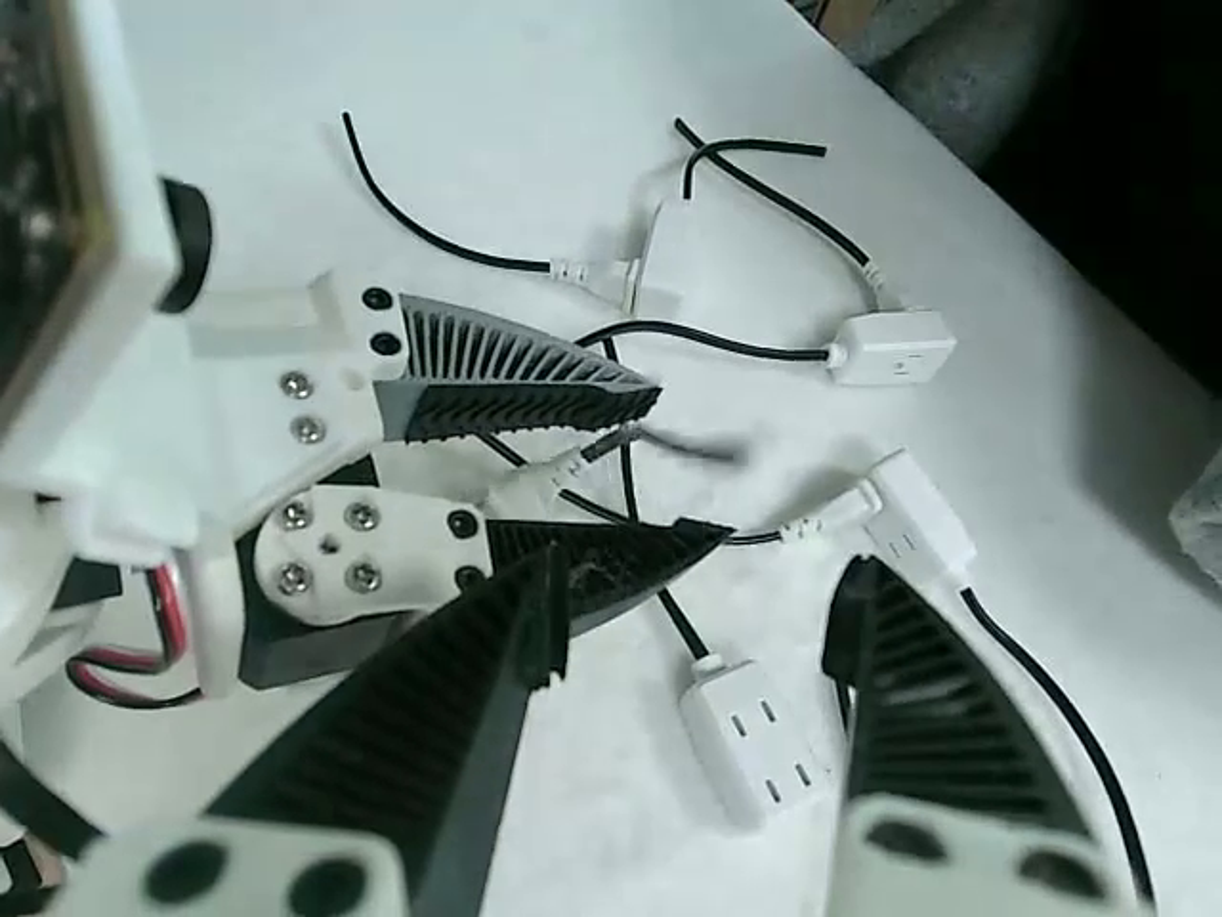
**Question:** width of the white outlet? Round it.
**Answer:** 0.03 m

**Question:** What's the depth of the white outlet in this frame? Round it.
**Answer:** 0.29 m

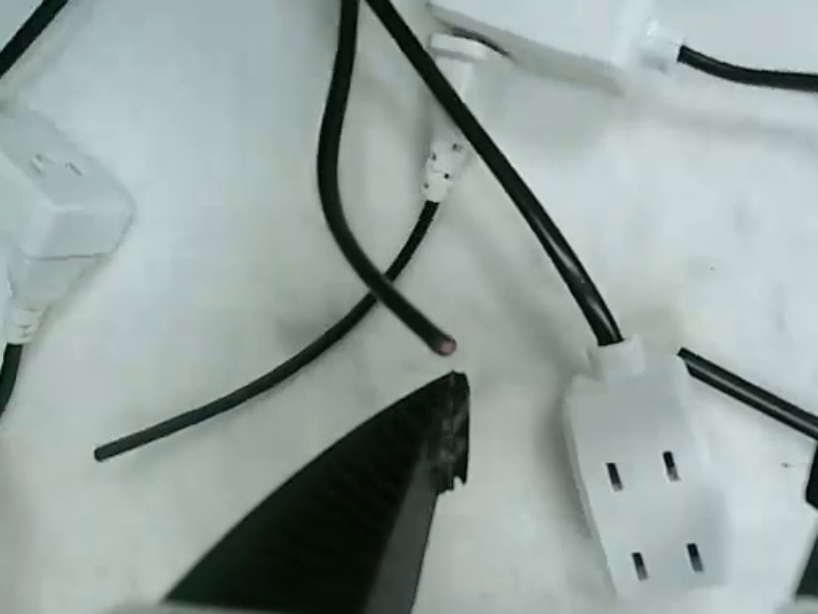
**Question:** width of the white outlet block? Round it.
**Answer:** 0.03 m

**Question:** What's the depth of the white outlet block in this frame? Round it.
**Answer:** 0.16 m

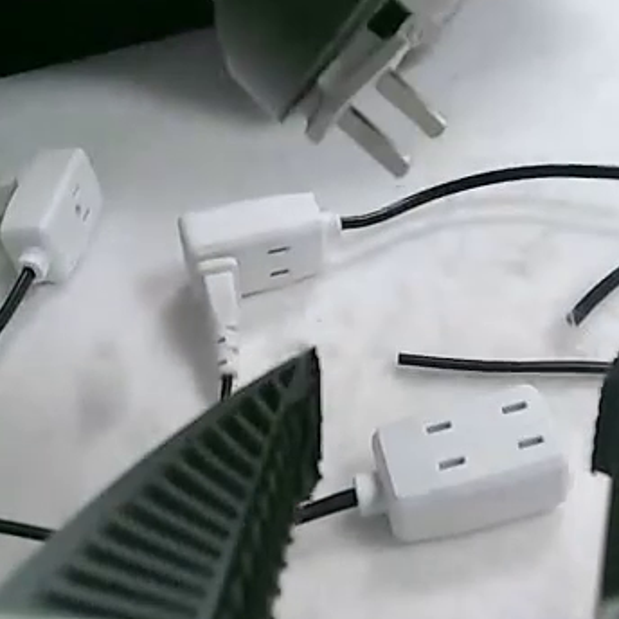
**Question:** What's the depth of the white socket block in this frame? Round it.
**Answer:** 0.20 m

